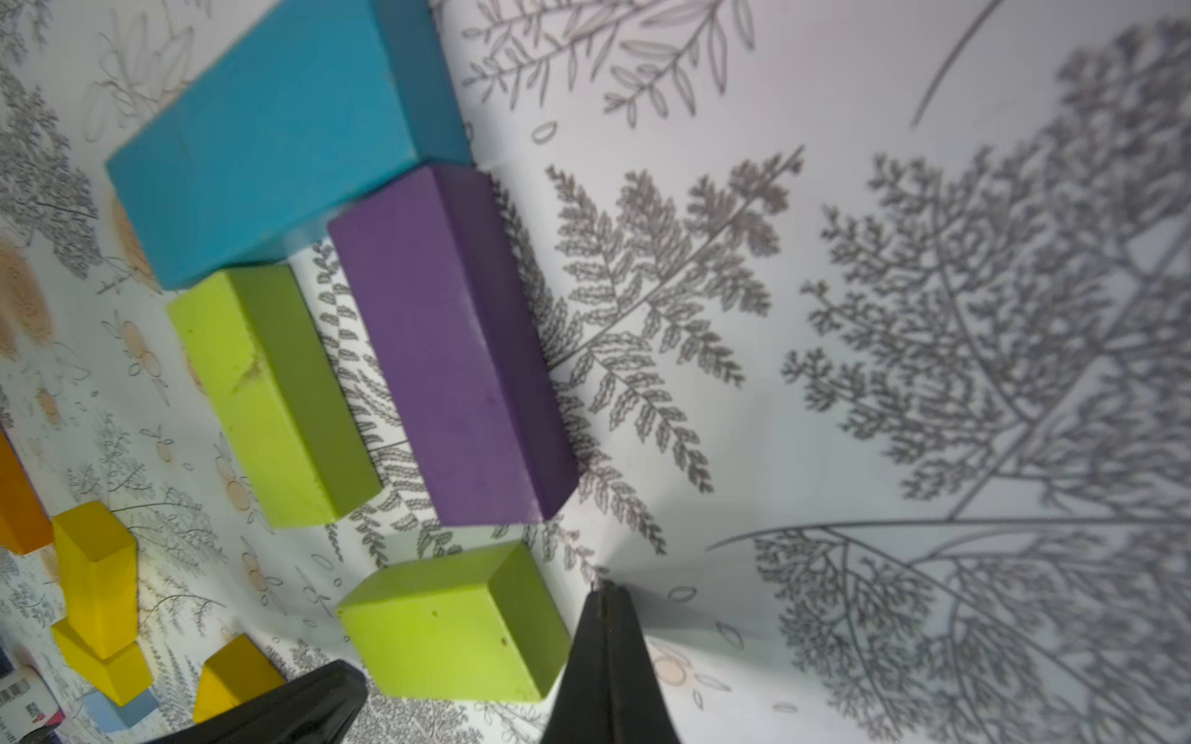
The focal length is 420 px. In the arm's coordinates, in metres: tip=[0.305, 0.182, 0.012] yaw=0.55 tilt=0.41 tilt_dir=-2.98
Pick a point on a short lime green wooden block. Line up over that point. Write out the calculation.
Short lime green wooden block: at (456, 631)
Where the gripper would land: (608, 603)
Error right in the picture ≈ -0.033 m
Error up in the picture ≈ -0.006 m
Picture right, in the arm's axes = (cos(yaw), sin(yaw)) = (cos(0.55), sin(0.55)) = (0.853, 0.523)
Picture up, in the arm's axes = (-sin(yaw), cos(yaw)) = (-0.523, 0.853)
Move = error right * picture right + error up * picture up = -0.033 * (0.853, 0.523) + (-0.006) * (-0.523, 0.853) = (-0.025, -0.022) m
Target = tip + move = (0.305, 0.182) + (-0.025, -0.022) = (0.280, 0.160) m
Distance to move = sqrt((-0.025)^2 + (-0.022)^2) = 0.033 m
Lined up already (within 0.02 m)? 0.033 >= 0.02, so no
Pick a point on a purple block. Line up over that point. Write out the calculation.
Purple block: at (419, 239)
Where the gripper would land: (608, 603)
Error right in the picture ≈ -0.028 m
Error up in the picture ≈ 0.076 m
Picture right, in the arm's axes = (cos(yaw), sin(yaw)) = (cos(0.55), sin(0.55)) = (0.853, 0.523)
Picture up, in the arm's axes = (-sin(yaw), cos(yaw)) = (-0.523, 0.853)
Move = error right * picture right + error up * picture up = -0.028 * (0.853, 0.523) + 0.076 * (-0.523, 0.853) = (-0.064, 0.050) m
Target = tip + move = (0.305, 0.182) + (-0.064, 0.050) = (0.241, 0.232) m
Distance to move = sqrt((-0.064)^2 + 0.050^2) = 0.081 m
Lined up already (within 0.02 m)? 0.081 >= 0.02, so no
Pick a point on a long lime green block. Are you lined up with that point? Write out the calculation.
Long lime green block: at (242, 318)
Where the gripper would land: (608, 603)
Error right in the picture ≈ -0.083 m
Error up in the picture ≈ 0.059 m
Picture right, in the arm's axes = (cos(yaw), sin(yaw)) = (cos(0.55), sin(0.55)) = (0.853, 0.523)
Picture up, in the arm's axes = (-sin(yaw), cos(yaw)) = (-0.523, 0.853)
Move = error right * picture right + error up * picture up = -0.083 * (0.853, 0.523) + 0.059 * (-0.523, 0.853) = (-0.102, 0.007) m
Target = tip + move = (0.305, 0.182) + (-0.102, 0.007) = (0.203, 0.189) m
Distance to move = sqrt((-0.102)^2 + 0.007^2) = 0.102 m
Lined up (within 0.02 m)? 0.102 >= 0.02, so no
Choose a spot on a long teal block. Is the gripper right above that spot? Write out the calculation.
Long teal block: at (324, 106)
Where the gripper would land: (608, 603)
Error right in the picture ≈ -0.046 m
Error up in the picture ≈ 0.096 m
Picture right, in the arm's axes = (cos(yaw), sin(yaw)) = (cos(0.55), sin(0.55)) = (0.853, 0.523)
Picture up, in the arm's axes = (-sin(yaw), cos(yaw)) = (-0.523, 0.853)
Move = error right * picture right + error up * picture up = -0.046 * (0.853, 0.523) + 0.096 * (-0.523, 0.853) = (-0.089, 0.058) m
Target = tip + move = (0.305, 0.182) + (-0.089, 0.058) = (0.216, 0.240) m
Distance to move = sqrt((-0.089)^2 + 0.058^2) = 0.106 m
Lined up (within 0.02 m)? 0.106 >= 0.02, so no
